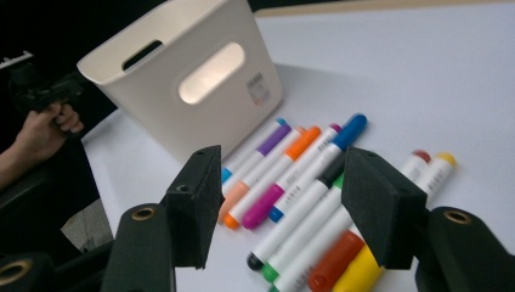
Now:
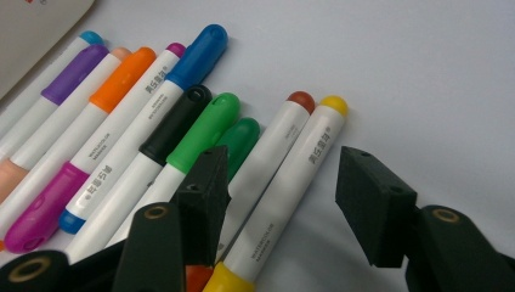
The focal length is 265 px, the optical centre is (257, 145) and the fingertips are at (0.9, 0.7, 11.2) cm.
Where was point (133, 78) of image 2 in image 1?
[308, 142]
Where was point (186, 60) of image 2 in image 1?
[341, 132]
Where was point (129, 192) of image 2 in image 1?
[309, 201]
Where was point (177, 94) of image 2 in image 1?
[337, 151]
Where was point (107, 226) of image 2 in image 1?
[294, 220]
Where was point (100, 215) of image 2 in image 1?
[290, 213]
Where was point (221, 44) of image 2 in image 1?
[364, 124]
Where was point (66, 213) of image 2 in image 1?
[274, 210]
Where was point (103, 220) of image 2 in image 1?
[292, 216]
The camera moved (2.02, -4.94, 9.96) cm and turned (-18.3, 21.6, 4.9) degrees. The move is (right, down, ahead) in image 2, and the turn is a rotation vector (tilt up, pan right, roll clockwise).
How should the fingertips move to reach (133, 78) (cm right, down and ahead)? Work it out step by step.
Match in image 1: (308, 142)
Lens distortion: small
Corrected for the turn = (308, 142) rotated by (18.3, -21.6, -4.9) degrees = (202, 53)
Parallax in x = 202 - 133 = 69 px
Pixels from centre = 202 - 257 = -55 px
Depth = (focal length * move right - pixels from centre * move ahead) / parallax = (265 * 2.02 - (-55) * 9.96) / 69 = (535.3 - (-547.8)) / 69 = 1083.1 / 69 = 15.7 cm
Right of the camera = (x - centre x) * depth / focal length = (133 - 257) * 15.7 / 265 = -7.3 cm
Down from the camera = (y - centre y) * depth / focal length = (78 - 145) * 15.7 / 265 = -4.0 cm
From the fingertips = (right, down, depth) - fingertips = (-7.3, -4.0, 15.7) - (0.9, 0.7, 11.2) = (-8.2, -4.7, 4.5) cm
Between the fingers? no
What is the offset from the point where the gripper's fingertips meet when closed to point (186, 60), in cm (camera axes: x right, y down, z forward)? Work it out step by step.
Match in image 1: (341, 132)
Lens distortion: small
Corrected for the turn = (341, 132) rotated by (18.3, -21.6, -4.9) degrees = (235, 41)
Parallax in x = 235 - 186 = 49 px
Pixels from centre = 235 - 257 = -22 px
Depth = (focal length * move right - pixels from centre * move ahead) / parallax = (265 * 2.02 - (-22) * 9.96) / 49 = (535.3 - (-219.12)) / 49 = 754.42 / 49 = 15.4 cm
Right of the camera = (x - centre x) * depth / focal length = (186 - 257) * 15.4 / 265 = -4.1 cm
Down from the camera = (y - centre y) * depth / focal length = (60 - 145) * 15.4 / 265 = -4.9 cm
From the fingertips = (right, down, depth) - fingertips = (-4.1, -4.9, 15.4) - (0.9, 0.7, 11.2) = (-5.0, -5.6, 4.2) cm
Between the fingers? no
